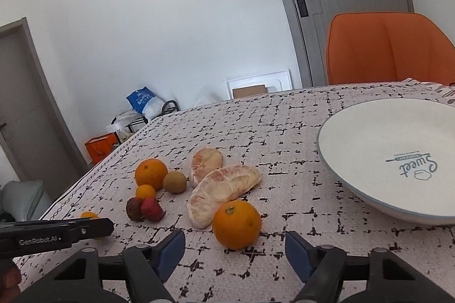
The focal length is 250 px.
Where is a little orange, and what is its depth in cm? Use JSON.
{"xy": [145, 190], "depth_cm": 27.0}
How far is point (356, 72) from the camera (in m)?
0.588
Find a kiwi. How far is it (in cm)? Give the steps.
Location: (174, 183)
Endpoints: (174, 171), (174, 193)
Apparent size = 193 - 171 = 22 px
Physical size: about 2.6 cm
Depth = focal length * physical size / apparent size = 250 * 2.6 / 22 = 29.5 cm
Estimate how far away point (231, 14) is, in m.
1.433
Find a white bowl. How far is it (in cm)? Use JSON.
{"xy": [417, 159], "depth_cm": 20.1}
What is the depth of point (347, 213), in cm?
18.5
